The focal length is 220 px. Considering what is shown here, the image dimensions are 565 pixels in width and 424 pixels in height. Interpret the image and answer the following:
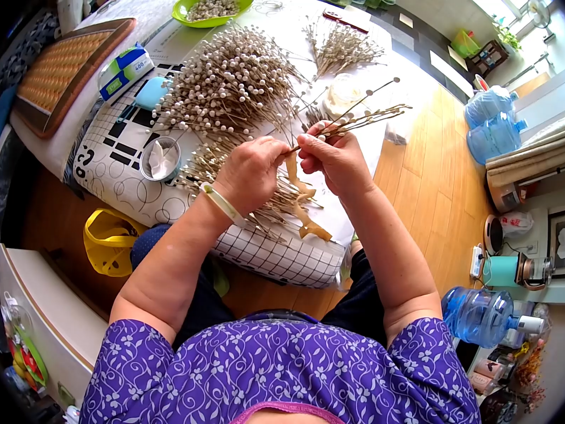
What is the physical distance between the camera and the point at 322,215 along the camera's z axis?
1.279ft

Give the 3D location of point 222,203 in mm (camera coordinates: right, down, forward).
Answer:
(-69, -10, 245)

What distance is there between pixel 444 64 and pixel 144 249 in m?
2.318

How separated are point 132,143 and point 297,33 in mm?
505

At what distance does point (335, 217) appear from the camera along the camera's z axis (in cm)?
39.4

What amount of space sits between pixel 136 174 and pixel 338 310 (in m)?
0.484

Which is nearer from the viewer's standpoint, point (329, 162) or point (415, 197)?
point (329, 162)

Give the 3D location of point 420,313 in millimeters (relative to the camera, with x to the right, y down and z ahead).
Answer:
(184, 139, 225)

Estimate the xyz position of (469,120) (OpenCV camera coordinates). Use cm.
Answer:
(132.0, -65.4, 100.2)

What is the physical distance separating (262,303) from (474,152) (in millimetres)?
1553

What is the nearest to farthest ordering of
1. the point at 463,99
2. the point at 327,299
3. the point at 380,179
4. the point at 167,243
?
the point at 167,243 < the point at 327,299 < the point at 380,179 < the point at 463,99

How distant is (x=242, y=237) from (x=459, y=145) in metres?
1.433

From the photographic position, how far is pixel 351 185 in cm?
26.0

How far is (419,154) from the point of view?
3.003 feet

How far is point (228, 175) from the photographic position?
25.4 centimetres

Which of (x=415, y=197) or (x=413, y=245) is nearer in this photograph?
(x=413, y=245)

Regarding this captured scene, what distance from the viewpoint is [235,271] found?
2.381ft

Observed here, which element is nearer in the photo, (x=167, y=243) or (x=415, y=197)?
(x=167, y=243)

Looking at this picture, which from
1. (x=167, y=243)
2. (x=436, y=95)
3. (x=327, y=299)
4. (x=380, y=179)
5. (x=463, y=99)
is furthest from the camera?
(x=463, y=99)

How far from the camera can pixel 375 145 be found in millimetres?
432

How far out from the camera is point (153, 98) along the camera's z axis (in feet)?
1.149

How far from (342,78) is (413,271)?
14.96 inches

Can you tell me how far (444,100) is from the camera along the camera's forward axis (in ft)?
3.316
